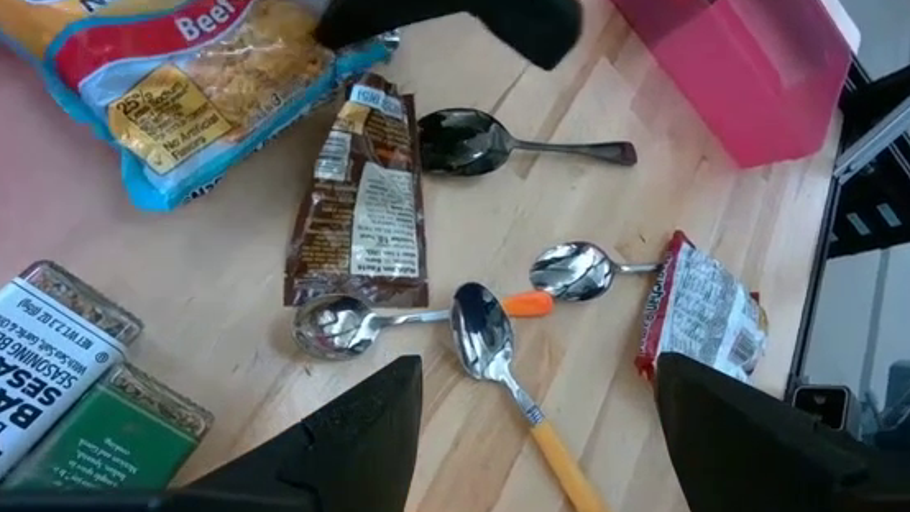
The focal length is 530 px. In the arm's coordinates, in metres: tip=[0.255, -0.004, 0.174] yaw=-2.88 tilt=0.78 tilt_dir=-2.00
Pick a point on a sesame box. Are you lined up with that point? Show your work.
Sesame box: at (63, 376)
Where the gripper would land if lowered straight down: (315, 394)
Offset right in the image: about -0.097 m
Offset up in the image: about 0.004 m
Image right, in the arm's axes = (cos(yaw), sin(yaw)) = (cos(-2.88), sin(-2.88)) = (-0.966, -0.259)
Image up, in the arm's axes = (-sin(yaw), cos(yaw)) = (0.259, -0.966)
Move = offset right * image right + offset up * image up = -0.097 * (-0.966, -0.259) + 0.004 * (0.259, -0.966) = (0.095, 0.021) m
Target = tip + move = (0.255, -0.004) + (0.095, 0.021) = (0.350, 0.017) m
Distance to move = sqrt(0.095^2 + 0.021^2) = 0.097 m
Lined up (within 0.02 m)? 0.097 >= 0.02, so no
